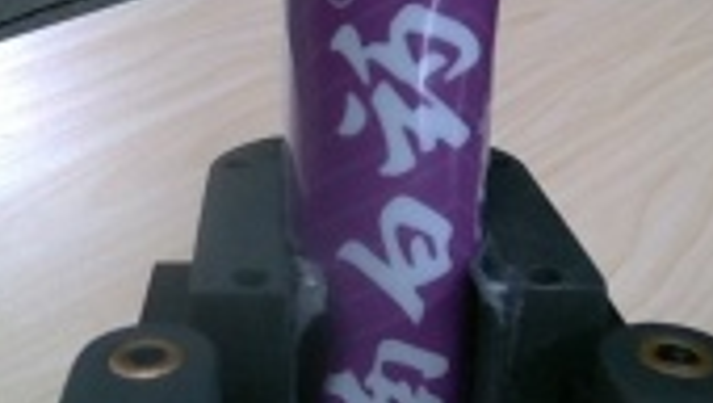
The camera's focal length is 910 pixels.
Question: Estimate depth: the tube seen at (396, 136).
Answer: About 80 mm

Question: Is it point (119, 165) or point (39, 350) that's farther from the camera?
Answer: Point (119, 165)

Question: Determine whether point (90, 182) or point (446, 39) is closer to the camera.
Answer: Point (446, 39)

Question: what is distance of point (178, 111) to the camera
Answer: About 371 mm

Question: In this picture, how far from the camera is point (635, 178)?
Answer: About 386 mm

Question: Estimate how far from the lens point (614, 170) is.
Answer: About 387 mm

